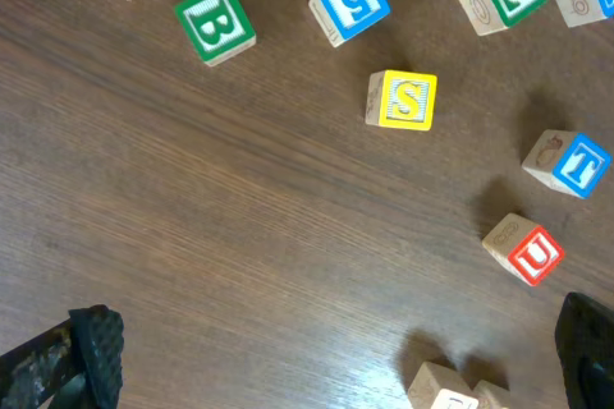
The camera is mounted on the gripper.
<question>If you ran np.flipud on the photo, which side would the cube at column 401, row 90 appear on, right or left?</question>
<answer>right</answer>
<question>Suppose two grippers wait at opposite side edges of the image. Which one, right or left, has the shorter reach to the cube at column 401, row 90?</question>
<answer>right</answer>
